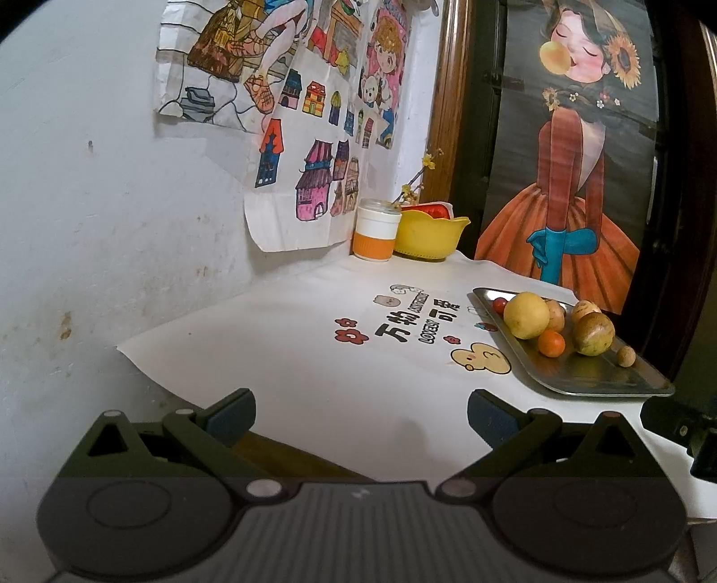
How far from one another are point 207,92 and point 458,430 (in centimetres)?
32.7

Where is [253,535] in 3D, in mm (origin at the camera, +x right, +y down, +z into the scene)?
(-18, 37, 44)

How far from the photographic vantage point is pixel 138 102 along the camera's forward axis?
161 millimetres

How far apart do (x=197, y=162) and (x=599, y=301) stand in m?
1.187

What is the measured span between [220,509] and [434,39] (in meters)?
1.005

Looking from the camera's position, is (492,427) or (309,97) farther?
(309,97)

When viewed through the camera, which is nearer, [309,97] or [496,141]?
[309,97]

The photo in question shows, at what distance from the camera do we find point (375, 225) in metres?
0.584

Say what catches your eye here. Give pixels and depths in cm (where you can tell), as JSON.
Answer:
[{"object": "brownish-green mango", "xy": [592, 333], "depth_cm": 31.0}, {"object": "metal tray", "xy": [573, 381]}, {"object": "yellow bowl", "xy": [427, 236], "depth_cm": 64.3}, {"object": "big yellow citrus", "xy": [526, 315], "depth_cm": 33.7}]

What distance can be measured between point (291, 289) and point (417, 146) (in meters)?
0.603

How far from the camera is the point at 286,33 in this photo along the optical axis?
26.4 centimetres

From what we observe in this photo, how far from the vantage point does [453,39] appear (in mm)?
635

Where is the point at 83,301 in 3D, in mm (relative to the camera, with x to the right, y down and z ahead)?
(-195, -7, 172)

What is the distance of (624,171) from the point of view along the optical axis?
2.522 ft

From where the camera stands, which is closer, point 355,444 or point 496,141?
point 355,444

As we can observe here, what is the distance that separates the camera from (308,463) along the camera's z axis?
15.7cm

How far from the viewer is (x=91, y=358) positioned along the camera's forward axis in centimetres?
18.6

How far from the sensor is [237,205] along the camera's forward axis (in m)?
0.309
